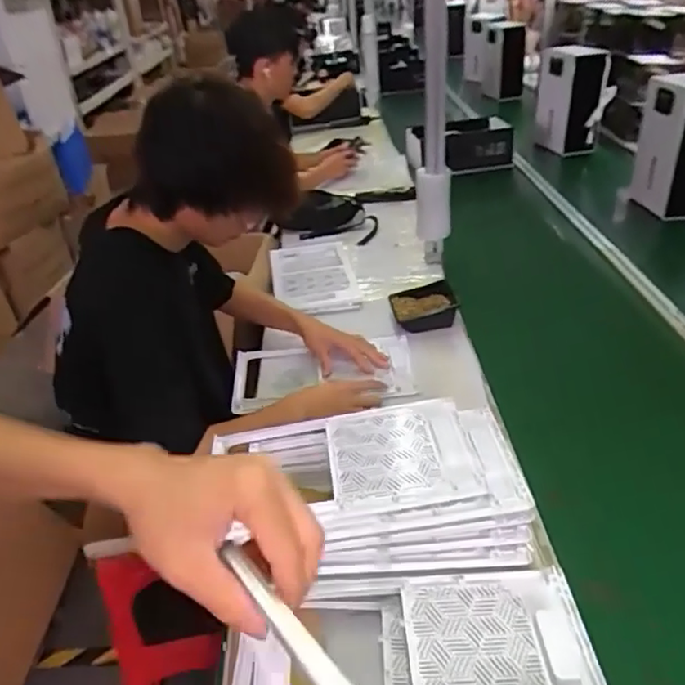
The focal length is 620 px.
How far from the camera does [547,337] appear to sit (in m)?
1.413

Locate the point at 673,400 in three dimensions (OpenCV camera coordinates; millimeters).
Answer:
(697, 123, 1294)

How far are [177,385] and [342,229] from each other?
783 millimetres

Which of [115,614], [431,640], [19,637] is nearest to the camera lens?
[431,640]

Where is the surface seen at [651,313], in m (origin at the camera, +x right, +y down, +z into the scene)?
(0.653, -0.061, 1.299)

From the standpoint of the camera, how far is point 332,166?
90.23 inches

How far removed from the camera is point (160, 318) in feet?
4.064

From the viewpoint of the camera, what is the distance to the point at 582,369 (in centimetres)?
137.4

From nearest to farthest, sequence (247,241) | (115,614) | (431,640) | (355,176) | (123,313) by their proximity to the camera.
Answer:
(431,640) → (123,313) → (115,614) → (247,241) → (355,176)

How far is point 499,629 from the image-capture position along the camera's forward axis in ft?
2.227

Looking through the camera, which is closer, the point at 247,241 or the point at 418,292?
the point at 418,292

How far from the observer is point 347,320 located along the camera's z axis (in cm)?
139.5

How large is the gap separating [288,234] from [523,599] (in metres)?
1.399

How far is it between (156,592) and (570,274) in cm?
118.2

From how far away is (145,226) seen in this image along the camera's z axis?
98.7cm

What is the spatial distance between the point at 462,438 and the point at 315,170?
1.780 m

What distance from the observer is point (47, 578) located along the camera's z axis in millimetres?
1650

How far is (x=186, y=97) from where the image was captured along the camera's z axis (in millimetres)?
940

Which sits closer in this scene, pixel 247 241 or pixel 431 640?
pixel 431 640

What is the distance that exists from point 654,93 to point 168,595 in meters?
1.952

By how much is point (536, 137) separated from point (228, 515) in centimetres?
255.8

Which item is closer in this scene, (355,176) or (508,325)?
(508,325)

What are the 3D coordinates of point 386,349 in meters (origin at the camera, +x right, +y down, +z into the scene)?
(0.089, 0.014, 1.246)
